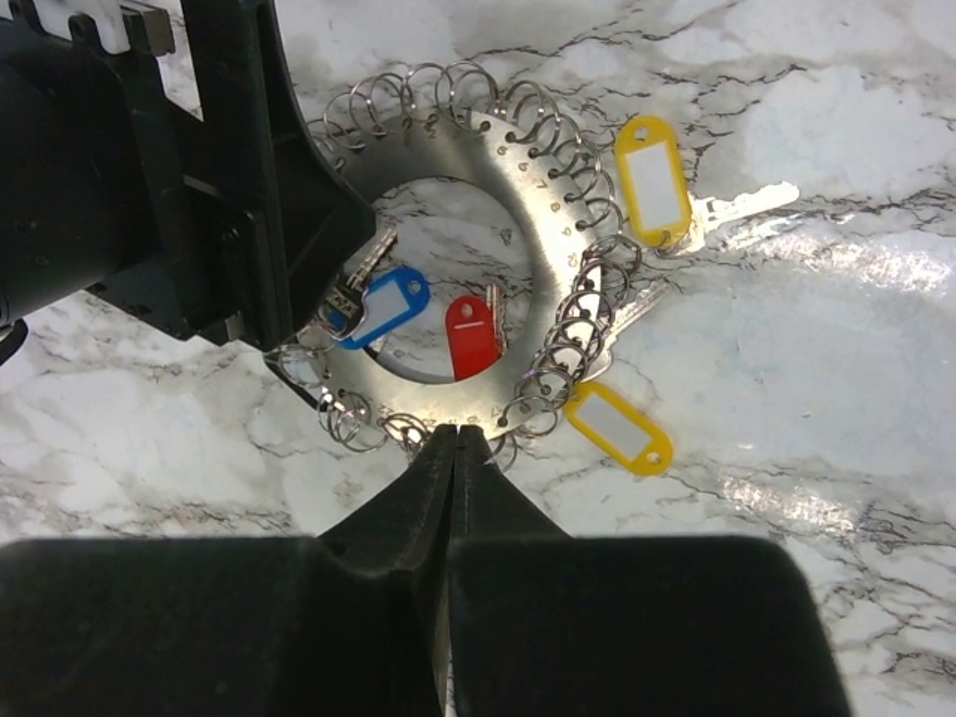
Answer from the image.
### the yellow tag at (625, 433) how wide
I need it in mm. No need to be exact.
22

### the red tag at (469, 321) how wide
I need it in mm. No need to be exact.
20

### How far does the camera sit from the blue tag at (399, 295) (mm)? No need to be exact.
254

### how long is the thing, the yellow tag at (625, 433)
I need it in mm. No need to be exact.
46

### How long does the red tag at (469, 321) measure from end to end (mm)? No need to be exact.
33

